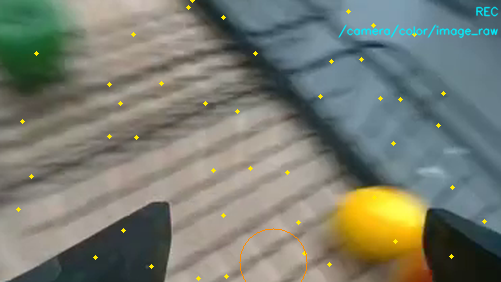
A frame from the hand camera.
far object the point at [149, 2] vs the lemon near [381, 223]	the point at [149, 2]
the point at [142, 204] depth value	33.6 cm
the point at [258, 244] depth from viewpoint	33.0 cm
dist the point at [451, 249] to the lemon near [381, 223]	21.9 cm
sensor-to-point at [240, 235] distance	33.2 cm
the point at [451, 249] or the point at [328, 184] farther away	the point at [328, 184]
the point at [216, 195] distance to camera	35.1 cm
